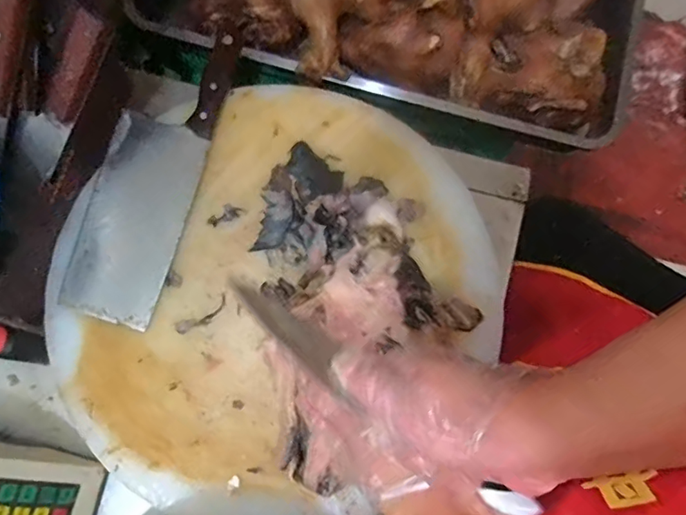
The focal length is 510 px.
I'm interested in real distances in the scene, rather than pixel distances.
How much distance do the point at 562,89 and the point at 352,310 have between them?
351 mm

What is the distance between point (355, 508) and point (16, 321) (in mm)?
371

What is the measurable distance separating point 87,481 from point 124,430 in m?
0.057

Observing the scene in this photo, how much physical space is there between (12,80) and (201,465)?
0.377 metres

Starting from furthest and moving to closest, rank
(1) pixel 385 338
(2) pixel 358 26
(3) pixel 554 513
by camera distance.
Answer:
(2) pixel 358 26
(1) pixel 385 338
(3) pixel 554 513

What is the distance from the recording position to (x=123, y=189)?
1.655ft

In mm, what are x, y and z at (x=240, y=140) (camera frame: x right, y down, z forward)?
(-111, -124, 542)

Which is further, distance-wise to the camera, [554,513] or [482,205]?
[482,205]

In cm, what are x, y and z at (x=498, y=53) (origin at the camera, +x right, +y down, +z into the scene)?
(17.6, -23.6, 62.7)

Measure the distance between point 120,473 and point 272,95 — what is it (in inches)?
16.15

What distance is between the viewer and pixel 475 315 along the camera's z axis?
51.2 cm

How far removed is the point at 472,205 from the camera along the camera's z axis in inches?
21.80

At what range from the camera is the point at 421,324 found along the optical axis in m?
0.418

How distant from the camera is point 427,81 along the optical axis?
0.604m

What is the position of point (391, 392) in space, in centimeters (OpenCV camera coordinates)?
(2.6, 7.5, 28.6)

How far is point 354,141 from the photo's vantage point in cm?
55.1

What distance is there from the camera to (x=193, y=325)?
1.636ft

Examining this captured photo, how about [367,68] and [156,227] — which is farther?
[367,68]

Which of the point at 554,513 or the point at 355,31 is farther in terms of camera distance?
the point at 355,31

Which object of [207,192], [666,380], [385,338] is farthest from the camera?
[207,192]

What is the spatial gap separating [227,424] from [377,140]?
1.076 feet

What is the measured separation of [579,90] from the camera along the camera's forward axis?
0.585 meters

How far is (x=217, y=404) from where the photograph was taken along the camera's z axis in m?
0.483
